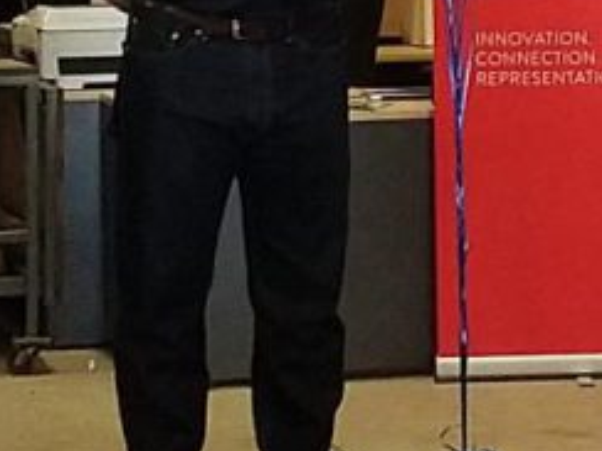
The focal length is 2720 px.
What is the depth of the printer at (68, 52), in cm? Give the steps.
Endpoints: (10, 46), (123, 46)
True size ≈ 26.8 cm
Size in pixels = 123 − 10 = 113 px
Distance from the camera = focal length × true size / size in pixels = 2720 × 26.8 / 113 = 645.1 cm
